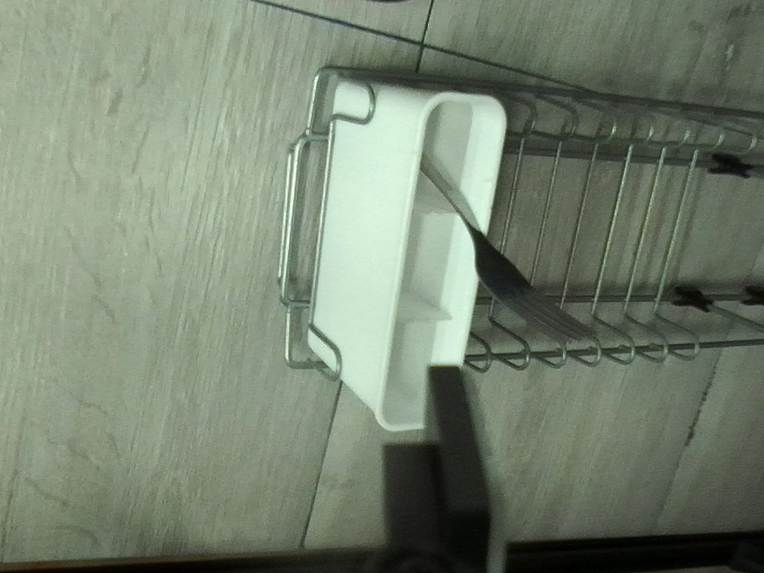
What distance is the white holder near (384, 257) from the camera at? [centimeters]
40.9 cm
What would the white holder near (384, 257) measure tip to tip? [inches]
5.9 in
